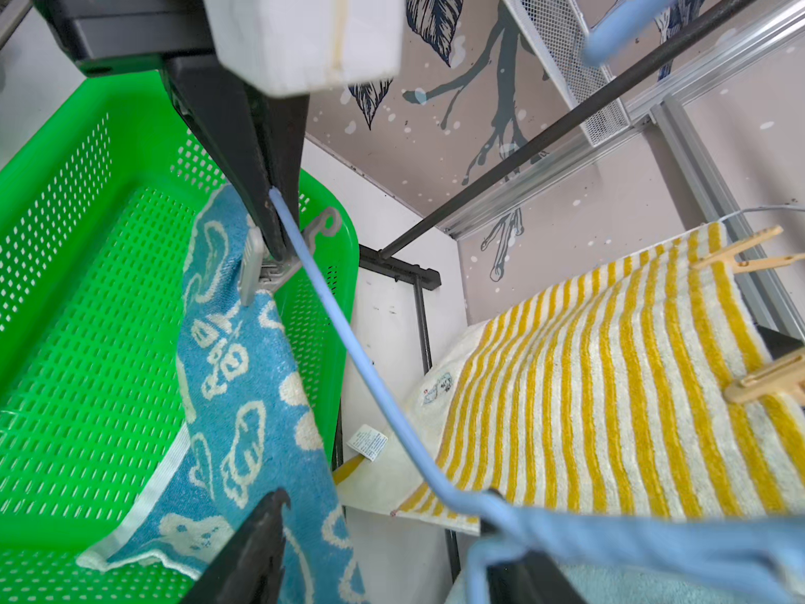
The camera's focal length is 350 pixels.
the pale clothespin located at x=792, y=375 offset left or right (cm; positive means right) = 20.8
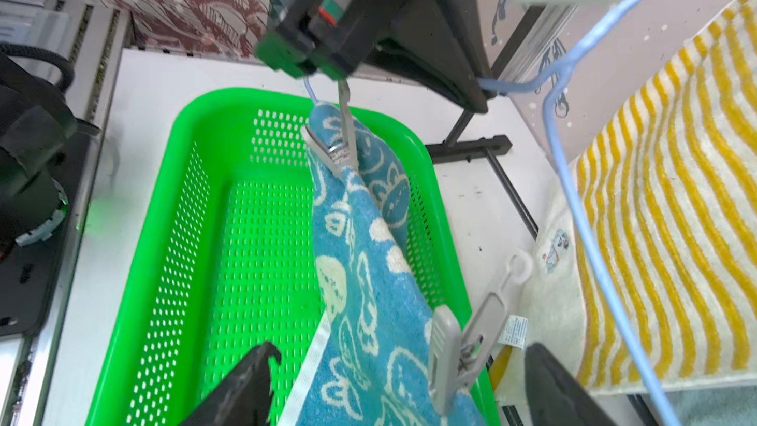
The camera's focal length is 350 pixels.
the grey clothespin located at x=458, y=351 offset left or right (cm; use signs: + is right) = 2.2
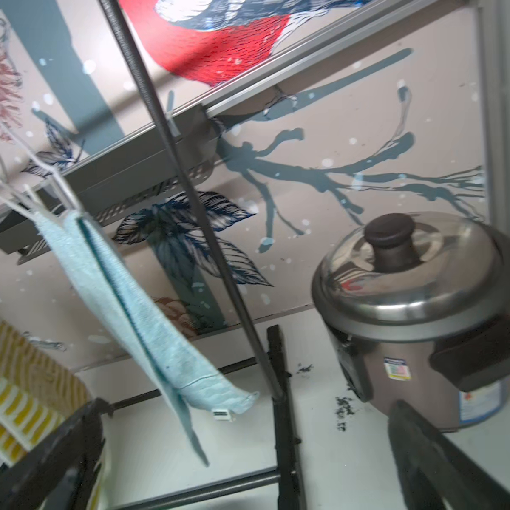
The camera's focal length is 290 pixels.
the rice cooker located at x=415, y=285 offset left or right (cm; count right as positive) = 15.9
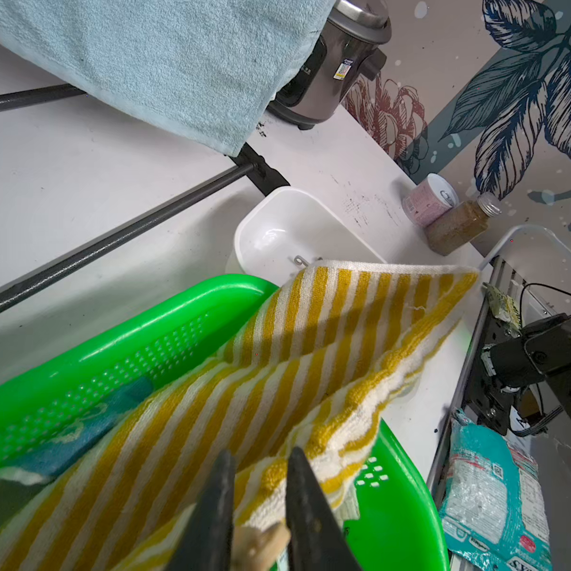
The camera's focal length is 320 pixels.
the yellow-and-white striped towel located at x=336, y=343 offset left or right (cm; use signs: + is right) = 5.3
